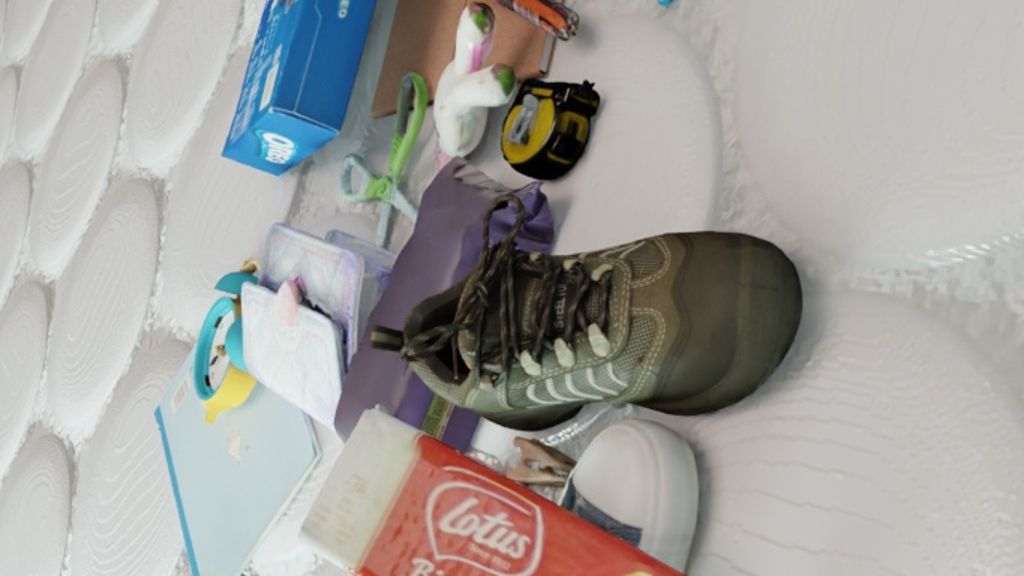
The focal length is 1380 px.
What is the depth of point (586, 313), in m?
0.637
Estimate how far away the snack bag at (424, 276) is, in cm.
84.6
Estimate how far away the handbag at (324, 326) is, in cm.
95.4
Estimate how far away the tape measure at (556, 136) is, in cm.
83.0
